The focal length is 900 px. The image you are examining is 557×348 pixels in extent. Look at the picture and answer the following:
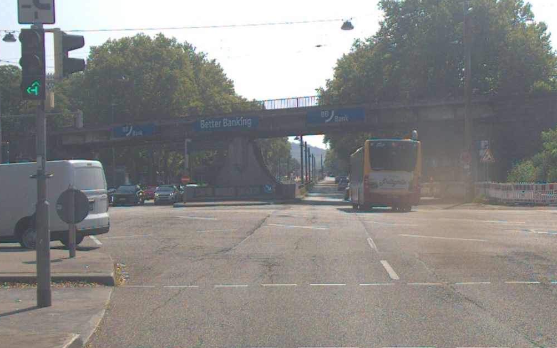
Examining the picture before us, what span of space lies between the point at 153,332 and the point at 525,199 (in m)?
37.8

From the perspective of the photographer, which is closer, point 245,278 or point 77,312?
point 77,312

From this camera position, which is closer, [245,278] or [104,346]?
[104,346]

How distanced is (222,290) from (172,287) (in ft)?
2.64

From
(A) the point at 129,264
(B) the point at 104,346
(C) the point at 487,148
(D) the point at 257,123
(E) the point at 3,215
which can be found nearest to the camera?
(B) the point at 104,346

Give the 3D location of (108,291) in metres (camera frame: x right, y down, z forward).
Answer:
(-2.31, 1.53, 12.44)

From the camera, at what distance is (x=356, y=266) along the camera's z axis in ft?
51.6

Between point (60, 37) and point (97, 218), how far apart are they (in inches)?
379

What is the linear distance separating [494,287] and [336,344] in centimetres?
470

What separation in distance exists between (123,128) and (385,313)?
69908mm

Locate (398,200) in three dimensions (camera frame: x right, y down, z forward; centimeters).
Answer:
(522, 108, 3862)

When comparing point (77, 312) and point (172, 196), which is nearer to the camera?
point (77, 312)

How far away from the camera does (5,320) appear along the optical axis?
33.5 feet

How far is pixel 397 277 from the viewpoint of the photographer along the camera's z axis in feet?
45.0

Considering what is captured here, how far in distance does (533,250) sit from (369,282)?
6.31 meters

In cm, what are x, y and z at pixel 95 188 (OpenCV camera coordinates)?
(-401, 30, 2011)

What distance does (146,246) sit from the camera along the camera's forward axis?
20931 millimetres

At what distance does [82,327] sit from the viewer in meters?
9.43

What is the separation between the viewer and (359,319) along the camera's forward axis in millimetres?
9547

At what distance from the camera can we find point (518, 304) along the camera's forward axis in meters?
10.8

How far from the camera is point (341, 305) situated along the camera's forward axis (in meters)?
10.8

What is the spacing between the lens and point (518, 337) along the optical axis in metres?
8.55

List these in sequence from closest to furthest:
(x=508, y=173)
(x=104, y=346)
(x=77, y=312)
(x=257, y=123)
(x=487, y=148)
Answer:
1. (x=104, y=346)
2. (x=77, y=312)
3. (x=487, y=148)
4. (x=508, y=173)
5. (x=257, y=123)
